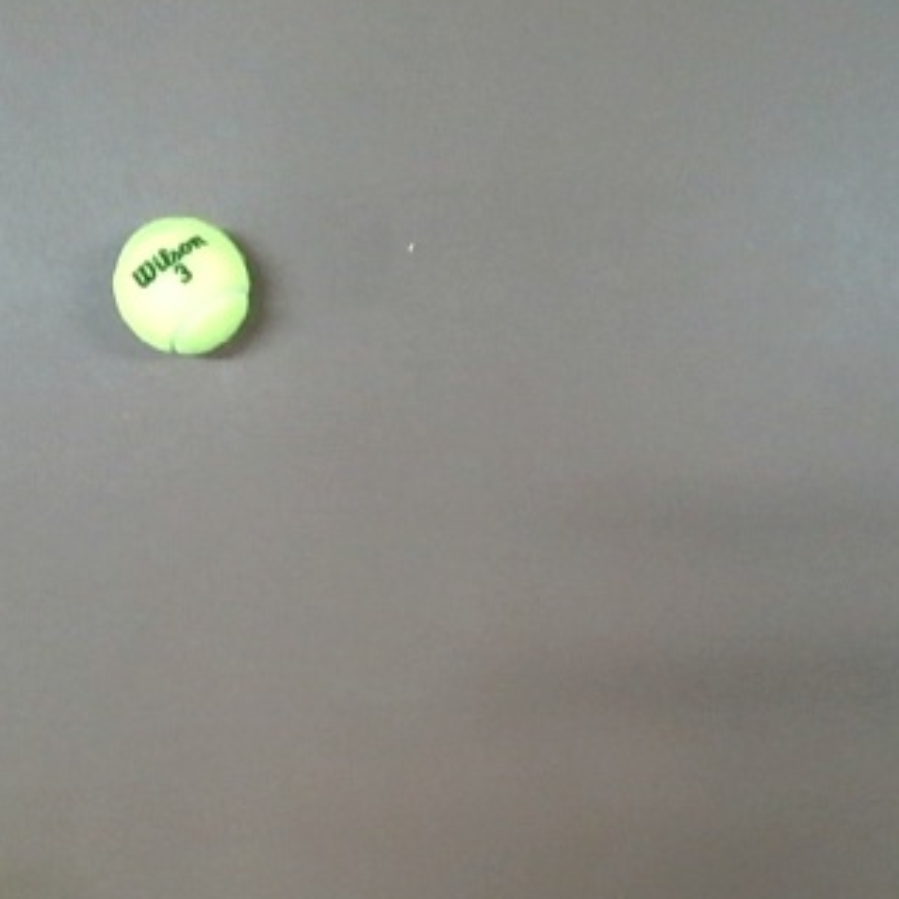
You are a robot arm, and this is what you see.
| the tennis ball at [182, 269] - width | 0.068 m |
| the tennis ball at [182, 269] depth (from camera) | 0.541 m |
